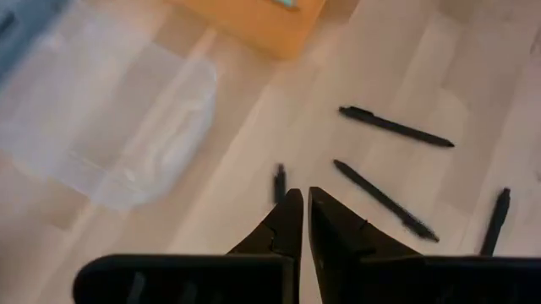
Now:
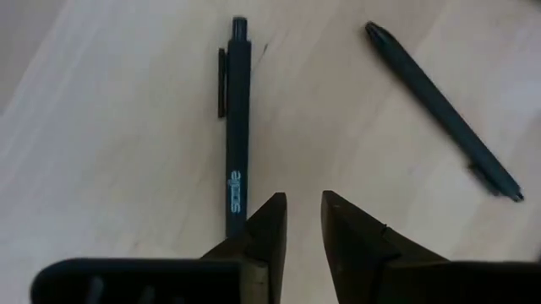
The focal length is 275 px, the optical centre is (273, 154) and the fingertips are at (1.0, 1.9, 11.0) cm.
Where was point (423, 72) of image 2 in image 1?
[361, 176]
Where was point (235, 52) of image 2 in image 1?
[279, 177]
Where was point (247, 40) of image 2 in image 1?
[283, 171]
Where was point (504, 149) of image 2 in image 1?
[423, 213]
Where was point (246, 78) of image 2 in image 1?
[284, 186]
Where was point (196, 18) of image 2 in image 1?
[264, 165]
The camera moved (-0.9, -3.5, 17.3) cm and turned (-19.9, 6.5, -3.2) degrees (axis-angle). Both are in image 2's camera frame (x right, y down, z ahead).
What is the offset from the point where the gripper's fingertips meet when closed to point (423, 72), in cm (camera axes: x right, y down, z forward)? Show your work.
In image 1: (361, 176)
Lens distortion: small
With the camera's turn undone = (361, 176) rotated by (19.9, -6.5, 3.2) degrees = (331, 83)
Parallax in x = 331 - 423 = -92 px
Pixels from centre = 331 - 273 = 58 px
Depth = (focal length * move right - pixels from centre * move ahead) / parallax = (275 * (-0.9) - 58 * 17.3) / (-92) = (-247.5 - 1003.4) / (-92) = -1250.9 / (-92) = 13.6 cm
Right of the camera = (x - centre x) * depth / focal length = (423 - 273) * 13.6 / 275 = 7.4 cm
Down from the camera = (y - centre y) * depth / focal length = (72 - 154) * 13.6 / 275 = -4.1 cm
Offset = (right, down, depth) - fingertips = (7.4, -4.1, 13.6) - (1.0, 1.9, 11.0) = (6.4, -6.0, 2.6) cm
Between the fingers? no
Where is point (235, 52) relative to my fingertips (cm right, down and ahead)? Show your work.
In image 1: (279, 177)
Lens distortion: small
With the camera's turn undone = (279, 177) rotated by (19.9, -6.5, 3.2) degrees = (249, 79)
Parallax in y = 79 - 52 = 27 px
Pixels from centre = 79 - 154 = -75 px
Depth = (focal length * move down - pixels from centre * move ahead) / parallax = (275 * (-3.5) - (-75) * 17.3) / 27 = (-962.5 - (-1297.5)) / 27 = 335 / 27 = 12.4 cm
Right of the camera = (x - centre x) * depth / focal length = (235 - 273) * 12.4 / 275 = -1.7 cm
Down from the camera = (y - centre y) * depth / focal length = (52 - 154) * 12.4 / 275 = -4.6 cm
Offset = (right, down, depth) - fingertips = (-1.7, -4.6, 12.4) - (1.0, 1.9, 11.0) = (-2.7, -6.5, 1.4) cm
Between the fingers? no
